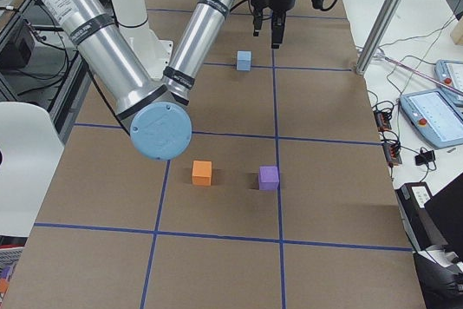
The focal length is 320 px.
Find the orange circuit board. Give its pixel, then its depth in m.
(392, 150), 1.276 m
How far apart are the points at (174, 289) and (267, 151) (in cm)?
56.7
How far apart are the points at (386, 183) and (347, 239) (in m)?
0.268
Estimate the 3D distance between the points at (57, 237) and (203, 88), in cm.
78.8
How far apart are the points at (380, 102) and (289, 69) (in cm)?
44.4
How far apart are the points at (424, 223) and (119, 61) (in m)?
1.089
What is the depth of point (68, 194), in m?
1.091
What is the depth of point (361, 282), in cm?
93.3
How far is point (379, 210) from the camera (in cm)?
106.1
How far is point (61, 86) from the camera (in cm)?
235.4
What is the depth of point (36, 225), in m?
1.029
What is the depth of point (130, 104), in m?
0.598
